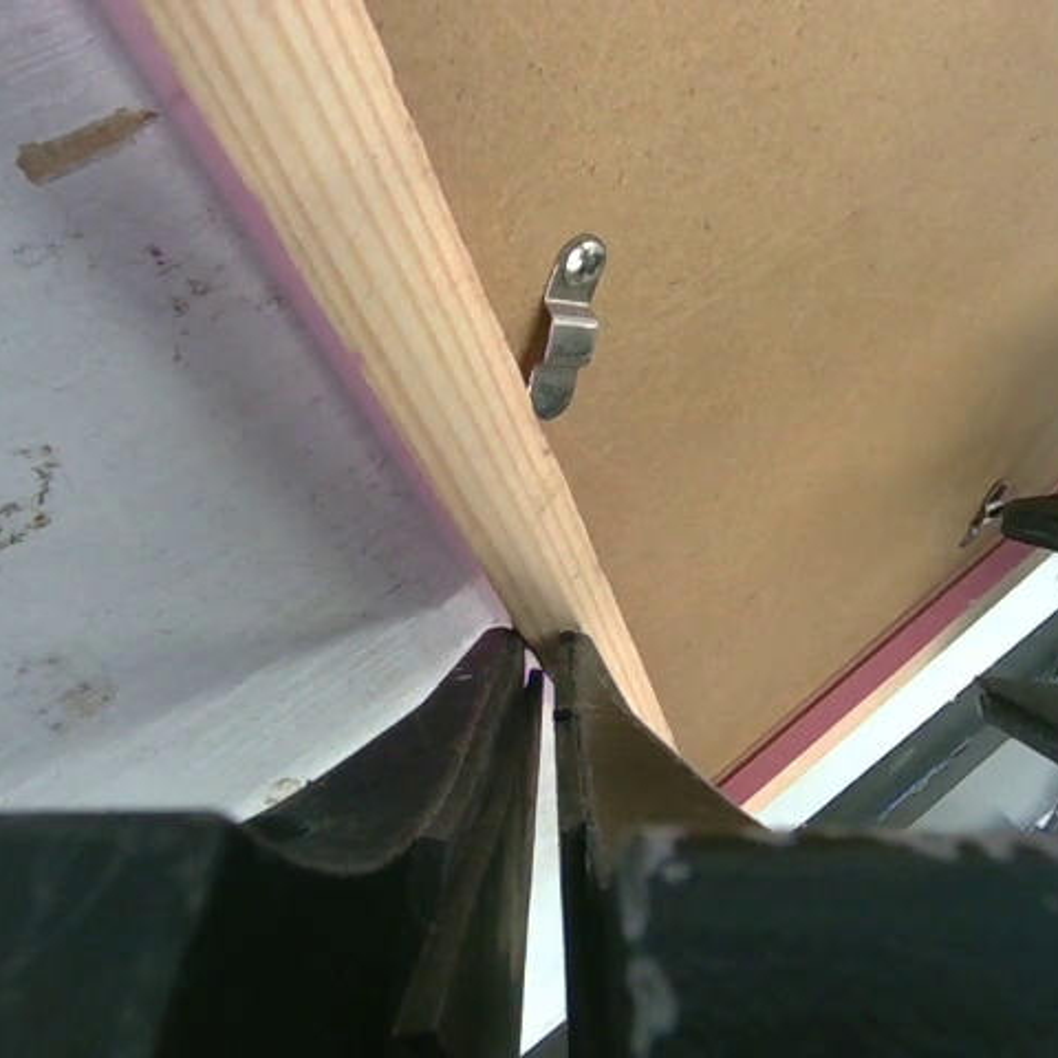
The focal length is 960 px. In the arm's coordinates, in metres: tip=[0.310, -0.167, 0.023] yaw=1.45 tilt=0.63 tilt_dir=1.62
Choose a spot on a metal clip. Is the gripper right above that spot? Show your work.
Metal clip: at (580, 258)
Where the gripper would land: (485, 586)
Error right in the image ≈ 0.012 m
Error up in the image ≈ 0.059 m
Image right, in the arm's axes = (cos(yaw), sin(yaw)) = (cos(1.45), sin(1.45)) = (0.121, 0.993)
Image up, in the arm's axes = (-sin(yaw), cos(yaw)) = (-0.993, 0.121)
Move = error right · image right + error up · image up = 0.012 · (0.121, 0.993) + 0.059 · (-0.993, 0.121) = (-0.057, 0.019) m
Goal = tip + move = (0.310, -0.167) + (-0.057, 0.019) = (0.253, -0.148) m
Length of the move = √((-0.057)² + 0.019²) = 0.060 m
Lined up (within 0.02 m)? 0.060 ≥ 0.02, so no
